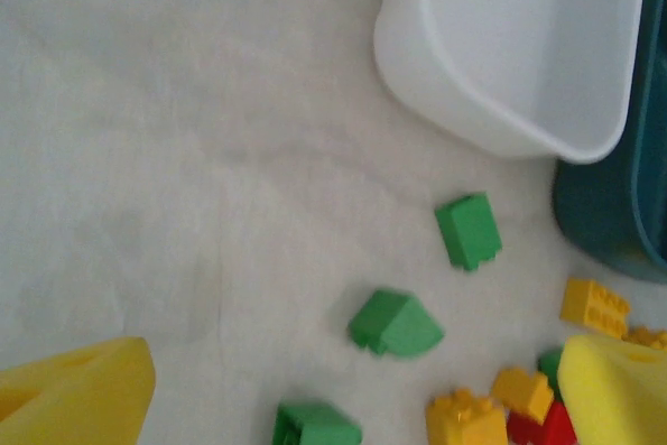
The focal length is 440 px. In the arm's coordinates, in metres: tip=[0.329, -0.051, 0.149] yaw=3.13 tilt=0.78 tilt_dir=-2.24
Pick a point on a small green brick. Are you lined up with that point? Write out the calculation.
Small green brick: pixel (466, 224)
Spot straight below the gripper: (210, 303)
Error right in the picture ≈ 0.144 m
Error up in the picture ≈ 0.039 m
Picture right, in the arm's axes = (cos(yaw), sin(yaw)) = (cos(3.13), sin(3.13)) = (-1.000, 0.012)
Picture up, in the arm's axes = (-sin(yaw), cos(yaw)) = (-0.012, -1.000)
Move = error right * picture right + error up * picture up = 0.144 * (-1.000, 0.012) + 0.039 * (-0.012, -1.000) = (-0.144, -0.037) m
Goal = tip + move = (0.329, -0.051) + (-0.144, -0.037) = (0.185, -0.088) m
Distance to move = sqrt((-0.144)^2 + (-0.037)^2) = 0.149 m
Lined up (within 0.02 m)? 0.149 >= 0.02, so no
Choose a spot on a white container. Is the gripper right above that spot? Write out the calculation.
White container: pixel (509, 20)
Spot straight below the gripper: (210, 303)
Error right in the picture ≈ 0.200 m
Error up in the picture ≈ 0.186 m
Picture right, in the arm's axes = (cos(yaw), sin(yaw)) = (cos(3.13), sin(3.13)) = (-1.000, 0.012)
Picture up, in the arm's axes = (-sin(yaw), cos(yaw)) = (-0.012, -1.000)
Move = error right * picture right + error up * picture up = 0.200 * (-1.000, 0.012) + 0.186 * (-0.012, -1.000) = (-0.202, -0.184) m
Goal = tip + move = (0.329, -0.051) + (-0.202, -0.184) = (0.127, -0.235) m
Distance to move = sqrt((-0.202)^2 + (-0.184)^2) = 0.273 m
Lined up (within 0.02 m)? 0.273 >= 0.02, so no
